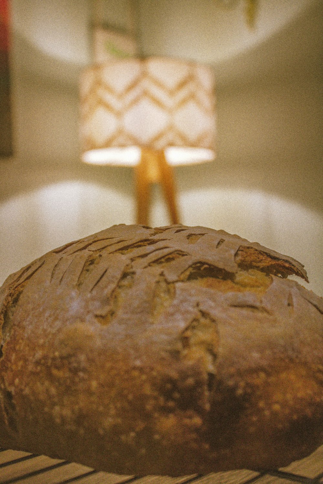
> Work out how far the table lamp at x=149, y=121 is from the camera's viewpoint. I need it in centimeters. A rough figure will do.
Depth: 155 cm.
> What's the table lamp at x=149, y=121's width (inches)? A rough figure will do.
Close to 12 in.
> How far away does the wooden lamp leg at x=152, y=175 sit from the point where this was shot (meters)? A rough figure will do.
Roughly 1.72 m from the viewpoint.
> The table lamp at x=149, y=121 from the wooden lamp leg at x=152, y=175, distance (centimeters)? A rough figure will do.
I get 19 cm.
